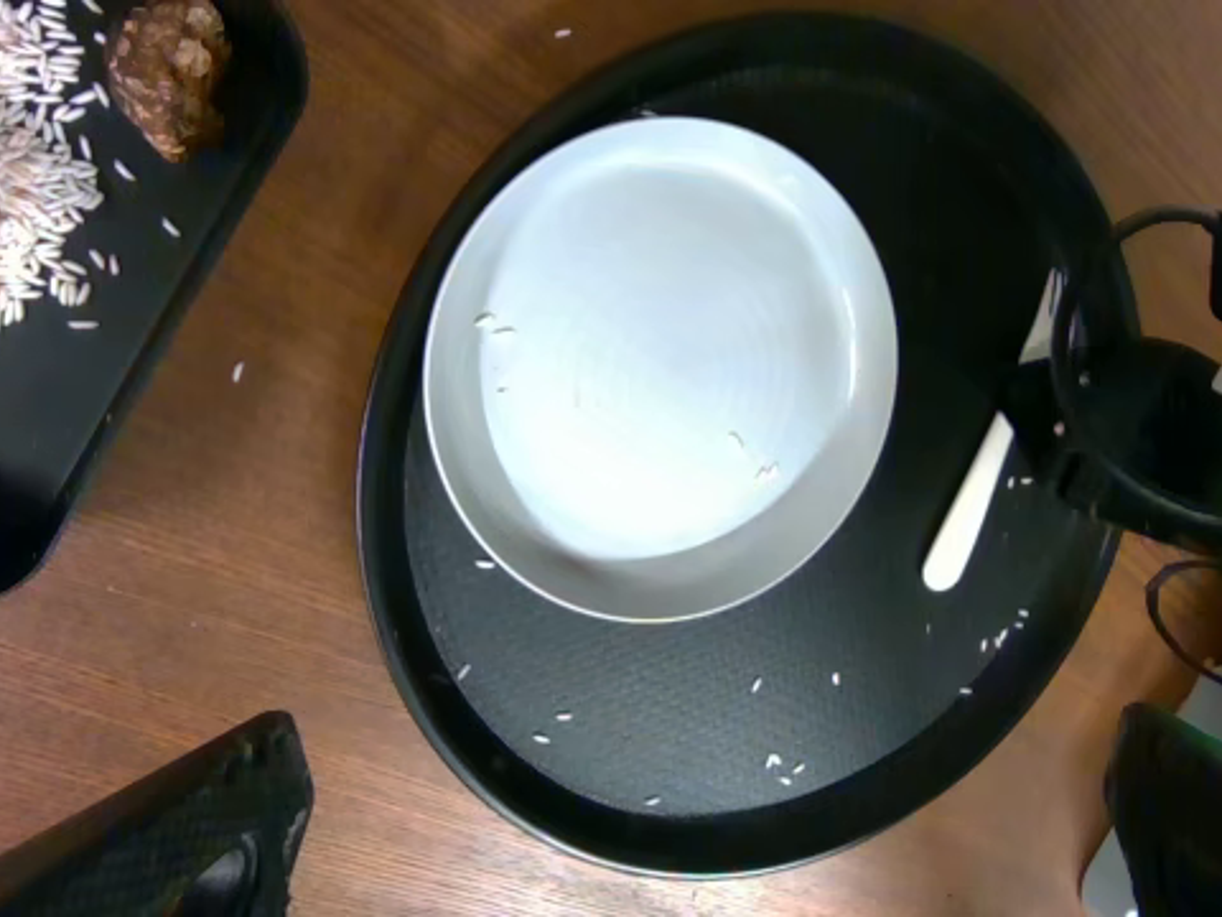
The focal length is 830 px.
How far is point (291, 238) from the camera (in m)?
0.265
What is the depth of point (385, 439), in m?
0.277
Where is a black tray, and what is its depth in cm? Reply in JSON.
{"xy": [647, 790], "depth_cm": 36.8}
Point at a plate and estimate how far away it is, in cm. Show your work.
Position in the image: (665, 347)
Edge pixels: (659, 118), (659, 620)
Apparent size = 620 - 118 = 502 px
Actual size: about 19.4 cm
Distance = focal length * actual size / apparent size = 830 * 19.4 / 502 = 32.1 cm
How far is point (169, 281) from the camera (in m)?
0.251
